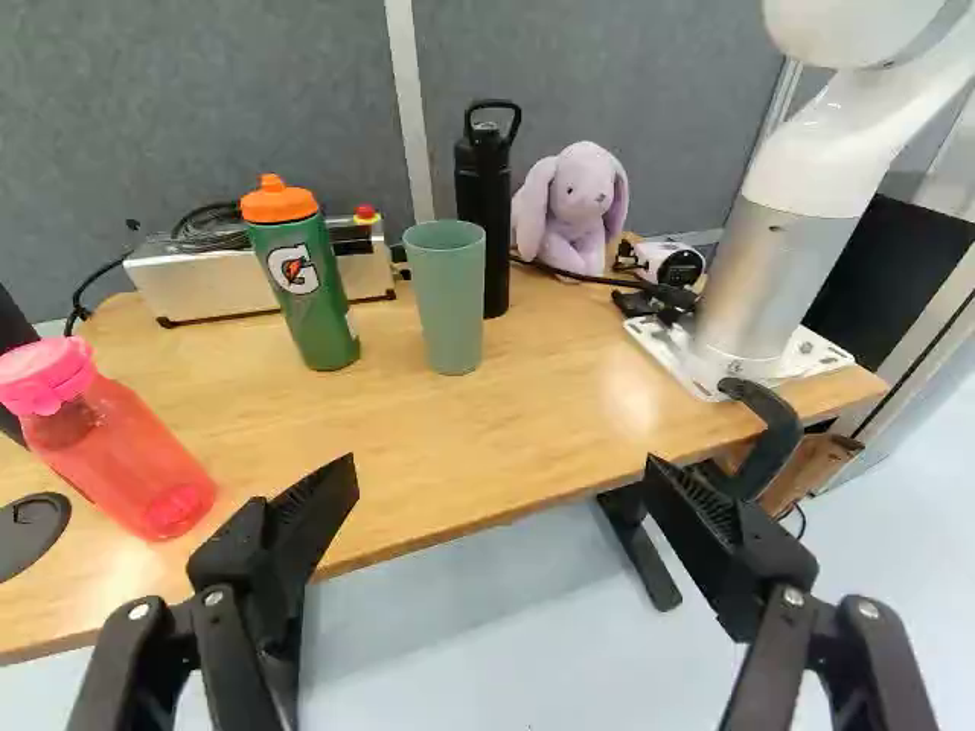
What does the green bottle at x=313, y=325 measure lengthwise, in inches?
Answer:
9 inches end to end.
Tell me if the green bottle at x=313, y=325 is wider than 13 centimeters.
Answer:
No.
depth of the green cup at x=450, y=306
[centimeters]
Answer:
Looks like 39 centimeters.
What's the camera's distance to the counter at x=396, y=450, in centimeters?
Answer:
Around 37 centimeters.
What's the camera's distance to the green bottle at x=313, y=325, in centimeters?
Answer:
The green bottle at x=313, y=325 sits about 42 centimeters away.
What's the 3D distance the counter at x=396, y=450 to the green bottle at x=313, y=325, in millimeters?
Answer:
181 millimeters
